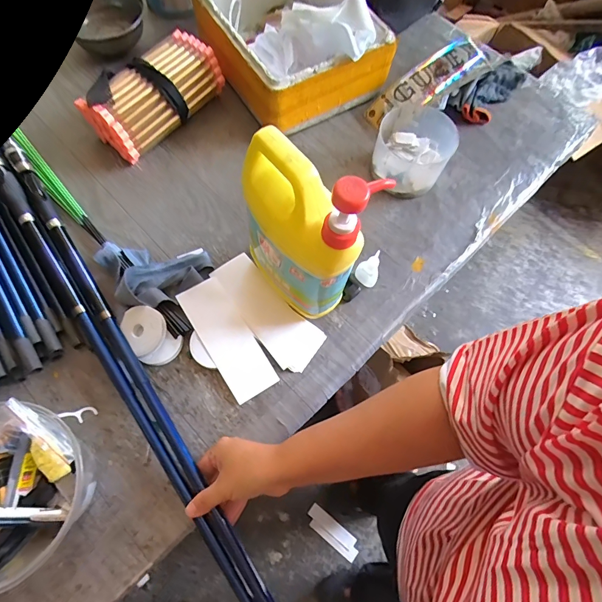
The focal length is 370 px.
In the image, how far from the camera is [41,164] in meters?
0.58

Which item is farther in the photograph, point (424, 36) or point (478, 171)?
point (424, 36)

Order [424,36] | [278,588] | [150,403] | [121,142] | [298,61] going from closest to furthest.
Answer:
1. [150,403]
2. [121,142]
3. [298,61]
4. [424,36]
5. [278,588]

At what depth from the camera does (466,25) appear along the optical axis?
2054 mm

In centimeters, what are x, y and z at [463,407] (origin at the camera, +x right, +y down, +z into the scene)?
(13.6, 9.0, 31.5)

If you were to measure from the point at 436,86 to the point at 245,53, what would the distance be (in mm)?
322

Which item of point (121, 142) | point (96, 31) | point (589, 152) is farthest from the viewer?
point (589, 152)

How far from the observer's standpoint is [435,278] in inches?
21.89

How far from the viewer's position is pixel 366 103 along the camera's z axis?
0.68m

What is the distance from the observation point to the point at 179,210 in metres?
0.57

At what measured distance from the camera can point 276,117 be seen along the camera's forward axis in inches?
23.37

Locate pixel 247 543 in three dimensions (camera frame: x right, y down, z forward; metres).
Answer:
(-0.160, 0.722, 1.084)

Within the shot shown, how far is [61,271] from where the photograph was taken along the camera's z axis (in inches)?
19.57

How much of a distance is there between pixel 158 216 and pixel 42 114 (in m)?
0.29

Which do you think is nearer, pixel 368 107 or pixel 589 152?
pixel 368 107

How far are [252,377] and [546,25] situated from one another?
268.1 cm

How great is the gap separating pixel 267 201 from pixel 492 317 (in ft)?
4.43

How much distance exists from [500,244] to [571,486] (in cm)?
160.2

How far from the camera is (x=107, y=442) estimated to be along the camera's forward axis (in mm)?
445

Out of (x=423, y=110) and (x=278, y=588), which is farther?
(x=278, y=588)

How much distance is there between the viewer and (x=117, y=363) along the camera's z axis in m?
0.46

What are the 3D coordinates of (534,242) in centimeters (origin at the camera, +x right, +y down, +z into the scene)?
(99.1, -24.4, 162.5)

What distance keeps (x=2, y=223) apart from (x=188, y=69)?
37.3 cm
